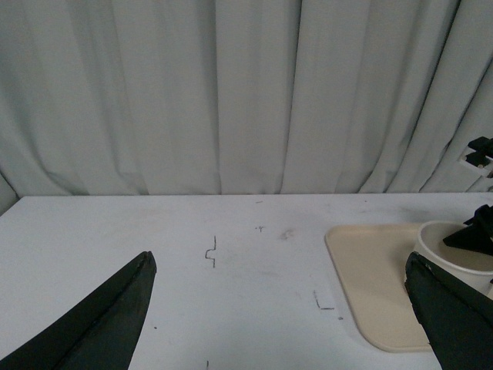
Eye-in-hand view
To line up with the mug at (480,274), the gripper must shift right.
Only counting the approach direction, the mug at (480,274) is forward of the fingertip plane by 155 mm.
